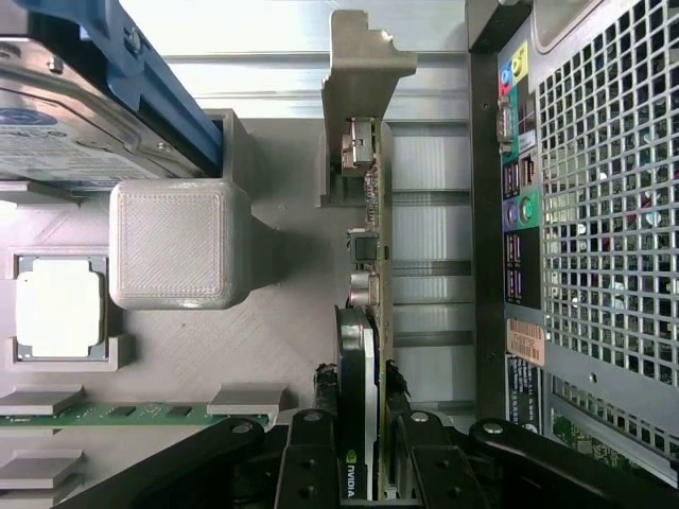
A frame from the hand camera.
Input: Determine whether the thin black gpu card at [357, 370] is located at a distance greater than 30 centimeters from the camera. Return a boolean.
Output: False
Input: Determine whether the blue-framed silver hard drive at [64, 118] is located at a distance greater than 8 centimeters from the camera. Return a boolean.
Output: True
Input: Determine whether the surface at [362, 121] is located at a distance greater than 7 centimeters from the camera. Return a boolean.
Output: True
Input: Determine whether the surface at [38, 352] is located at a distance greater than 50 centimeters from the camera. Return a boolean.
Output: False
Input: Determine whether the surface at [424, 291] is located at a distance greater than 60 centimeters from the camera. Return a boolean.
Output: False
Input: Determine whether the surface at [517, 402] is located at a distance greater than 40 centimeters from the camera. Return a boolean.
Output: False
